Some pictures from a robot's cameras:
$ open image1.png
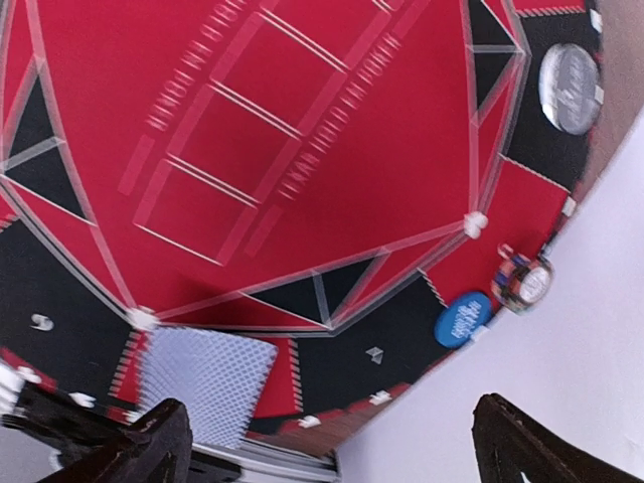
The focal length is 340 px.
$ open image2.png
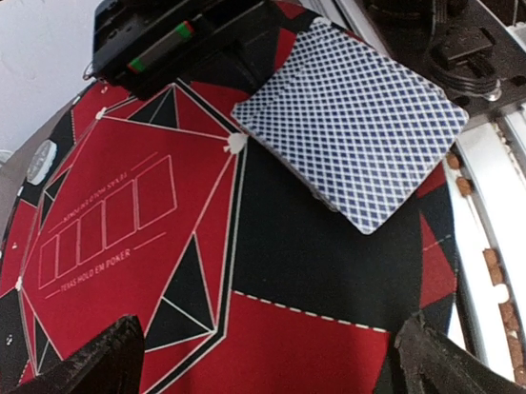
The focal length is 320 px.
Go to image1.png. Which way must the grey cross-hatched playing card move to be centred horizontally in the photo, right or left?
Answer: right
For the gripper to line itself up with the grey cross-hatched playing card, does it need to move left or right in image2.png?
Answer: right
